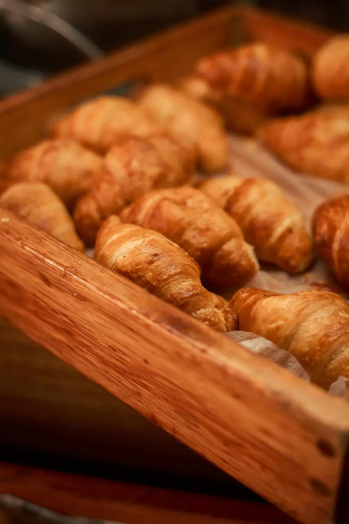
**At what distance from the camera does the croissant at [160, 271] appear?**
That's 47.3 cm.

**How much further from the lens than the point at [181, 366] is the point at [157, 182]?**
Estimated 15.6 cm.

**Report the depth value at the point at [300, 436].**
38.8 cm, roughly.

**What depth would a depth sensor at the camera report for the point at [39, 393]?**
Its depth is about 56.5 cm.

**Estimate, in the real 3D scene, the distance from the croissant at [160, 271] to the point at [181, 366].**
I'd say 8.0 cm.

